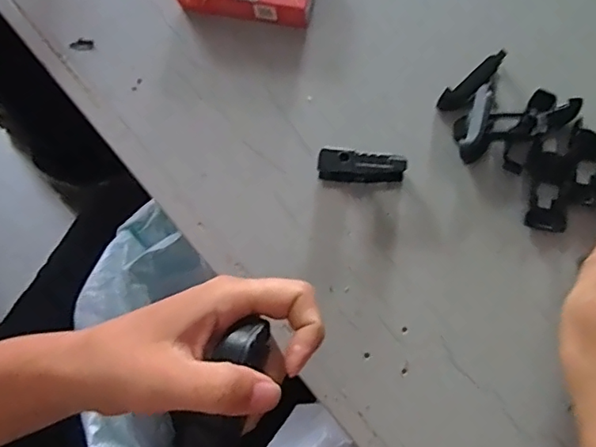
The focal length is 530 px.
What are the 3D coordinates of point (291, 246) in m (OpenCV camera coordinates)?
(-0.003, 0.014, 0.325)

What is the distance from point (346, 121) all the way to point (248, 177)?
0.072 metres

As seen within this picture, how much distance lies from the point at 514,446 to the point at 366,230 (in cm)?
14.6

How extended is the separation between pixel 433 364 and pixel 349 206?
106 mm

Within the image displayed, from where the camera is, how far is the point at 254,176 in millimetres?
336

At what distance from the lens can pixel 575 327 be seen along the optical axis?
0.860 feet

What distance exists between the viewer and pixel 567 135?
1.049 feet

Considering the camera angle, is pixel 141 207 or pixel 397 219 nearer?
pixel 397 219

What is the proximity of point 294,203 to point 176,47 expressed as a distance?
0.130m

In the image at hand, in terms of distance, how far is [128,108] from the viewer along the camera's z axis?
34.6 cm

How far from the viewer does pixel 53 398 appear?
0.863ft

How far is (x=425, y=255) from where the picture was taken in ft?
1.032

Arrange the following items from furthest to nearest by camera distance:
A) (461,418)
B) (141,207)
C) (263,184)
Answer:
(141,207), (263,184), (461,418)

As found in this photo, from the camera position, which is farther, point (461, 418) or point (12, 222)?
point (12, 222)

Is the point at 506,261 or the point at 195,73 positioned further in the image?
the point at 195,73

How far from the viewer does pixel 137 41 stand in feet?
1.163

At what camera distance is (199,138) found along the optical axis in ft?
1.106

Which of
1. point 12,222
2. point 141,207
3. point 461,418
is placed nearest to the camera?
point 461,418

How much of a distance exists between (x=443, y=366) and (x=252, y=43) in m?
0.239

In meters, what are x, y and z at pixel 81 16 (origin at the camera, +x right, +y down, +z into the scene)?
(-0.142, -0.138, 0.362)

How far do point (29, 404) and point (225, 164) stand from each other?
16.1 centimetres

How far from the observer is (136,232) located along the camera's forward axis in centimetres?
47.6

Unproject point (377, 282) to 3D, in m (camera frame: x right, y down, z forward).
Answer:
(0.048, 0.035, 0.315)
